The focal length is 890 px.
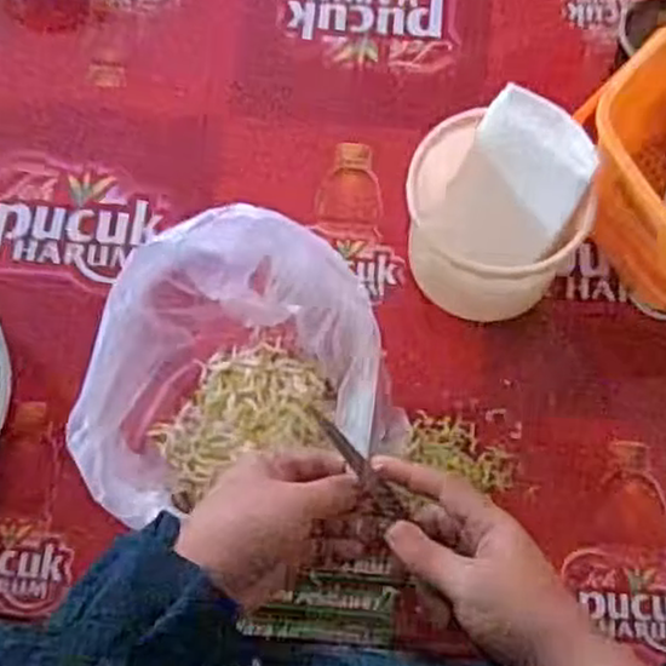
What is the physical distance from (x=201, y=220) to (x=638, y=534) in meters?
0.369

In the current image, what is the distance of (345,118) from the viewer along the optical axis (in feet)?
2.433

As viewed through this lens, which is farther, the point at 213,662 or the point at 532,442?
the point at 532,442

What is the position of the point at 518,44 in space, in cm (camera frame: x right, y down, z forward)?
(15.9, -24.6, 74.9)

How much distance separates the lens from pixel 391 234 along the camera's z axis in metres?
0.700

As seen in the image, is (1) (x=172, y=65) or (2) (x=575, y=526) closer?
(2) (x=575, y=526)

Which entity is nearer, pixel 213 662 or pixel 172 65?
pixel 213 662

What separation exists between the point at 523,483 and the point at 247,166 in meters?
0.333

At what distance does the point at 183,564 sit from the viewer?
437 millimetres

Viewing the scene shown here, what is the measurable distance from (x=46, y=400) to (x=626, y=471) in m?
0.429

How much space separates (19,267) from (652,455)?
1.641 ft

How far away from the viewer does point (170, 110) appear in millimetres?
756

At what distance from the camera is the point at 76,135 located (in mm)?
752

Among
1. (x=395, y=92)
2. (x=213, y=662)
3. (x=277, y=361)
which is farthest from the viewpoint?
(x=395, y=92)

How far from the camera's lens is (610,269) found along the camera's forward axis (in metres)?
0.682

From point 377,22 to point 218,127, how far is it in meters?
0.169

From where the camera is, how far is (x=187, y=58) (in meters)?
0.772

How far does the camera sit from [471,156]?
2.052ft

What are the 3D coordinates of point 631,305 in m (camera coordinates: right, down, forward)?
(0.232, -0.021, 0.680)

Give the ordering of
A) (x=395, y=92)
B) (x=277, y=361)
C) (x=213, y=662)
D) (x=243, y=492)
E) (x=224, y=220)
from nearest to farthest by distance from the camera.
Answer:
(x=213, y=662)
(x=243, y=492)
(x=224, y=220)
(x=277, y=361)
(x=395, y=92)

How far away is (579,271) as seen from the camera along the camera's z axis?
2.253 ft

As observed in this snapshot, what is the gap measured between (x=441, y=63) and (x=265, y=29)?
15.7 cm

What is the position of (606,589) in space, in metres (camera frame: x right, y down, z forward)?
(0.186, 0.174, 0.600)
